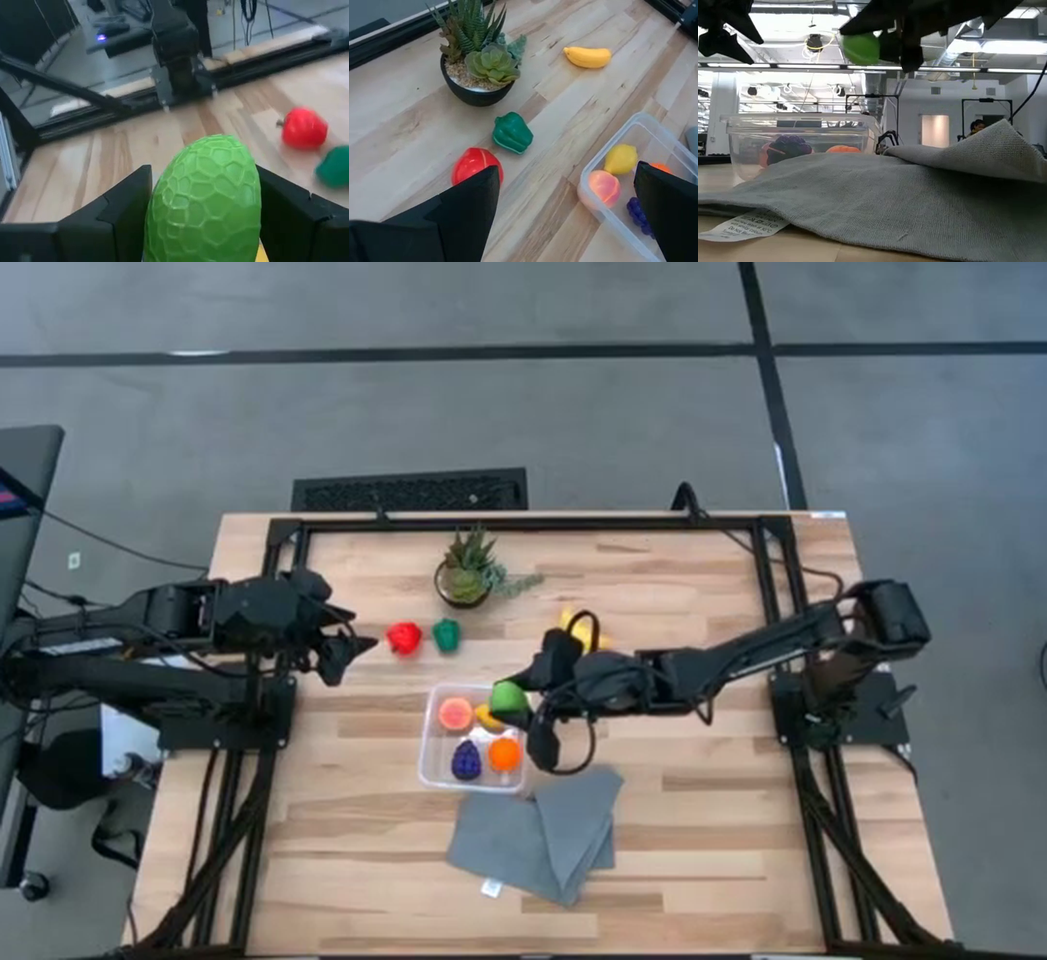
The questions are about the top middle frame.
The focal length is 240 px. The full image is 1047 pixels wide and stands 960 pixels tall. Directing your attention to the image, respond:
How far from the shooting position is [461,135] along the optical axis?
0.337 meters

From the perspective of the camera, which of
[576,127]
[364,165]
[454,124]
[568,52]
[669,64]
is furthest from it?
[669,64]

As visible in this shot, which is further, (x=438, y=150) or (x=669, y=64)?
(x=669, y=64)

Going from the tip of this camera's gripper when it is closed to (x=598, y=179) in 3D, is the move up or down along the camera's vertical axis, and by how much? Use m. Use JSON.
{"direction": "down", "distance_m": 0.044}

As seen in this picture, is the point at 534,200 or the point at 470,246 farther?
the point at 534,200

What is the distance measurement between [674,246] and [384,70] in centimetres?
39.8

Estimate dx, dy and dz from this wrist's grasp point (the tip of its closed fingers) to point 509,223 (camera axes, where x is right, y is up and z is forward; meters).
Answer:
(-0.036, -0.097, 0.190)

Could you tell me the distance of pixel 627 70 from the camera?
0.472 m

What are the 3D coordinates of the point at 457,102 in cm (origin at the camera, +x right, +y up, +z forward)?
(-9.6, 4.2, 35.9)

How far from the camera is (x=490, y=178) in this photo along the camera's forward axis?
0.305 ft

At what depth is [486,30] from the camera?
31.1 cm

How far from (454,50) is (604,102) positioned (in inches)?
10.43

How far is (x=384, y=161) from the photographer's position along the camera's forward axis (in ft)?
0.992

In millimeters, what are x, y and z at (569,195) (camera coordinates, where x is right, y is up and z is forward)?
(66, -91, 329)

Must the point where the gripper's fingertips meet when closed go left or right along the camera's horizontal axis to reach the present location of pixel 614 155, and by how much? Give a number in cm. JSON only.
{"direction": "right", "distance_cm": 11.3}

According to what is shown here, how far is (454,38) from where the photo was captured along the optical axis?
0.980 ft

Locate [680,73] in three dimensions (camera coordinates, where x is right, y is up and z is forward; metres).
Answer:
(0.360, 0.133, 0.510)

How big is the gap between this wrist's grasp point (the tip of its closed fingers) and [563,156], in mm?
251

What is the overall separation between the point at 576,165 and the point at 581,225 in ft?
0.280

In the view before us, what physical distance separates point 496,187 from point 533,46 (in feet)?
1.274

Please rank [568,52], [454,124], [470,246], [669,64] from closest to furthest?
[470,246]
[454,124]
[568,52]
[669,64]

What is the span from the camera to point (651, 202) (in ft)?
0.285

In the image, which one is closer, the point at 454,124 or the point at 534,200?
the point at 534,200

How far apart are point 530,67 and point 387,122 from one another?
0.775ft

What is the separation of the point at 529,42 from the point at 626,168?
28.6cm

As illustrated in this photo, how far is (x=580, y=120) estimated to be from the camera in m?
0.392

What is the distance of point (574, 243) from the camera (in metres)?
0.301
